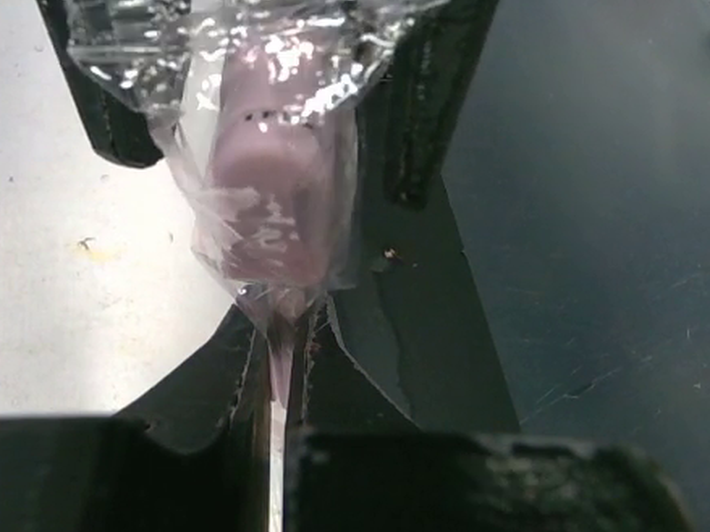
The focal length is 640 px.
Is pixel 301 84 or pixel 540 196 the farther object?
pixel 540 196

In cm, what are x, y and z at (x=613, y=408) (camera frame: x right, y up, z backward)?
(16.8, -9.3, -43.2)

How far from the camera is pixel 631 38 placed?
1.982ft

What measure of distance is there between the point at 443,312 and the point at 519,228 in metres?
0.10

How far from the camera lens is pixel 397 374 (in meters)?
0.39

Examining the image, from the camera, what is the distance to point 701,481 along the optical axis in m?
0.43

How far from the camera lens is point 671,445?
0.43 m

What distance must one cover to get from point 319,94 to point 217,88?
1.0cm

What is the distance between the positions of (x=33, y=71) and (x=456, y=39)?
412mm

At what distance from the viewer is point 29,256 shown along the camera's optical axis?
13.74 inches

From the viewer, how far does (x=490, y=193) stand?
475 millimetres

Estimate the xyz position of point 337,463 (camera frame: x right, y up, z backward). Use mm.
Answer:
(-1, -10, -33)

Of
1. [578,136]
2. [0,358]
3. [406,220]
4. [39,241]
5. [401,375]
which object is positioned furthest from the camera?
[578,136]

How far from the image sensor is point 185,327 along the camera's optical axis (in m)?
0.36

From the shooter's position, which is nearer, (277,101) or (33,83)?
(277,101)

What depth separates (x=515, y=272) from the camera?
452mm

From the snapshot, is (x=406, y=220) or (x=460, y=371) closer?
(x=460, y=371)

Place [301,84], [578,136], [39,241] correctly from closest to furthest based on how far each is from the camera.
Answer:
[301,84] → [39,241] → [578,136]

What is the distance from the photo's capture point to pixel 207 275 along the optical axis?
379mm

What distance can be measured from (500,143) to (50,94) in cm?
32.8

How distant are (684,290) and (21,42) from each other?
1.663ft

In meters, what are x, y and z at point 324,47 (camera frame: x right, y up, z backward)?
(-0.003, 0.021, -0.060)

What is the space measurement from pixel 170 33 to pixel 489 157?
0.45 meters
